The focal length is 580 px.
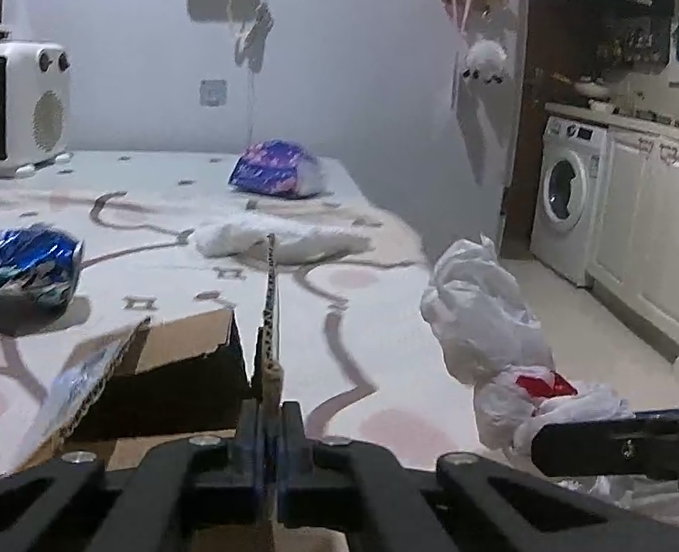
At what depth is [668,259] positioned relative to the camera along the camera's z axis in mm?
2103

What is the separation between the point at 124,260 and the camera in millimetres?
513

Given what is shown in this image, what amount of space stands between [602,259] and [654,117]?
86.2cm

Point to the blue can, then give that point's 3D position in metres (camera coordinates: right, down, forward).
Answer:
[11,267], at (-0.225, -0.006, 0.353)

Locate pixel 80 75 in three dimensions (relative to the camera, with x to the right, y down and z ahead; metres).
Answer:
(-0.553, -0.441, 1.111)

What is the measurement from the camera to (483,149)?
1.27 metres

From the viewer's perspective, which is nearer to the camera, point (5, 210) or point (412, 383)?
point (412, 383)

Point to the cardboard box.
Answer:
(150,382)

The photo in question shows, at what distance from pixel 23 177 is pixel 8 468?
77.7 cm

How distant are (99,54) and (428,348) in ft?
3.44

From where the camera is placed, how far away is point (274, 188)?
809 mm

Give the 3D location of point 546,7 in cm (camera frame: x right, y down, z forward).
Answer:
(130.8, -163.0, 312.1)

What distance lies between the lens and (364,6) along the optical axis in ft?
3.72

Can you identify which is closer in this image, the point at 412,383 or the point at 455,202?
the point at 412,383

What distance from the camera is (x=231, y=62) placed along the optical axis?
114.5 cm

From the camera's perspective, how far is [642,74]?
9.422ft

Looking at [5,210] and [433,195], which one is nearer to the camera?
[5,210]

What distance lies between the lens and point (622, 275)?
2460 millimetres

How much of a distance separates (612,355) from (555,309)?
0.46 meters
